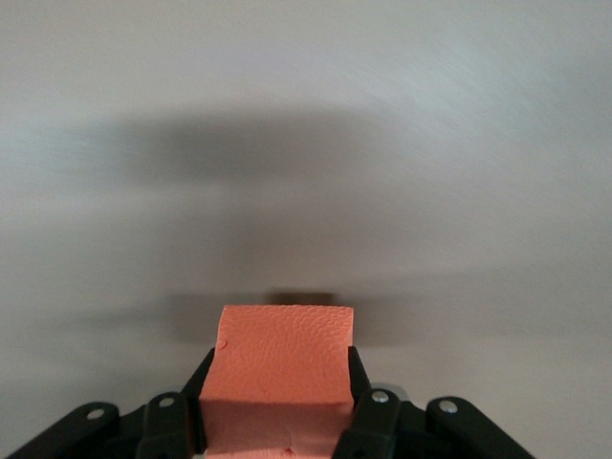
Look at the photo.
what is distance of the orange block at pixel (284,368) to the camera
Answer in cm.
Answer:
Roughly 13.0 centimetres from the viewpoint.
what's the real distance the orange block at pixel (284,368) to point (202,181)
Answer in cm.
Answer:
Somewhere around 9.9 centimetres.
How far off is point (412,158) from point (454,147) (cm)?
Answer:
Somewhere around 1.9 centimetres.
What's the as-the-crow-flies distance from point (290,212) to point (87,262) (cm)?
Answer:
Roughly 11.4 centimetres.
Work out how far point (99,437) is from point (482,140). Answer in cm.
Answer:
Around 18.0 centimetres, point to point.
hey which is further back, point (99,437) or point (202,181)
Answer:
Probably point (202,181).
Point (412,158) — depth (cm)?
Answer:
Around 17.0 centimetres.
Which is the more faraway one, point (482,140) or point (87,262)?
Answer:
My answer is point (87,262).
